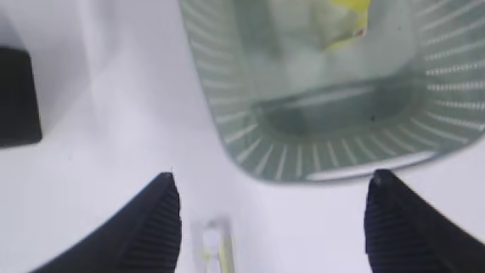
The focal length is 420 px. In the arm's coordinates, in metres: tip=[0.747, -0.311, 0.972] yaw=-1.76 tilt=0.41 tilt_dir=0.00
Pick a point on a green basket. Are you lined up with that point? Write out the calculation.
Green basket: at (213, 77)
Where the gripper would land: (285, 124)
Error right in the picture ~ -0.046 m
Error up in the picture ~ 0.034 m
Picture right, in the arm's axes = (cos(yaw), sin(yaw)) = (cos(-1.76), sin(-1.76)) = (-0.188, -0.982)
Picture up, in the arm's axes = (-sin(yaw), cos(yaw)) = (0.982, -0.188)
Move = error right * picture right + error up * picture up = -0.046 * (-0.188, -0.982) + 0.034 * (0.982, -0.188) = (0.042, 0.039) m
Goal = tip + move = (0.747, -0.311) + (0.042, 0.039) = (0.789, -0.272) m
Length of the move = sqrt(0.042**2 + 0.039**2) = 0.057 m
Lined up (within 0.02 m)? 0.057 >= 0.02, so no
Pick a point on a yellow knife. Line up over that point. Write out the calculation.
Yellow knife: at (217, 269)
Where the gripper would land: (285, 124)
Error right in the picture ~ -0.049 m
Error up in the picture ~ -0.100 m
Picture right, in the arm's axes = (cos(yaw), sin(yaw)) = (cos(-1.76), sin(-1.76)) = (-0.188, -0.982)
Picture up, in the arm's axes = (-sin(yaw), cos(yaw)) = (0.982, -0.188)
Move = error right * picture right + error up * picture up = -0.049 * (-0.188, -0.982) + (-0.100) * (0.982, -0.188) = (-0.089, 0.067) m
Goal = tip + move = (0.747, -0.311) + (-0.089, 0.067) = (0.658, -0.244) m
Length of the move = sqrt((-0.089)**2 + 0.067**2) = 0.111 m
Lined up before the move (within 0.02 m)? 0.111 >= 0.02, so no
